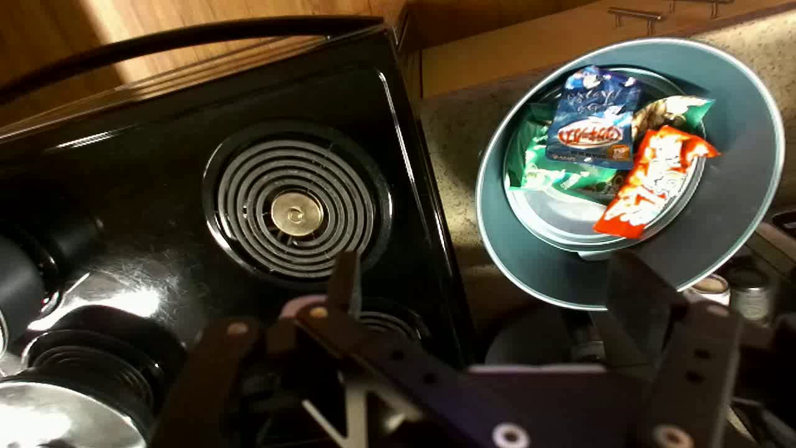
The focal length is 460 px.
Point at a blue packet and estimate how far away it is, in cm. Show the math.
Position in the image: (589, 135)
Edge pixels: (588, 163), (602, 69)
Span in pixels = sqrt((602 - 588)^2 + (163 - 69)^2) = 95 px
Actual span ≈ 10.1 cm
Depth = focal length * actual span / span in pixels = 460 * 10.1 / 95 = 48.9 cm
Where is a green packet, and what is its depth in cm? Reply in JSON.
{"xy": [537, 173], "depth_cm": 50.0}
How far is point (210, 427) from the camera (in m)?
0.079
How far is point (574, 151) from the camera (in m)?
0.470
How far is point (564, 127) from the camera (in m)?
0.469
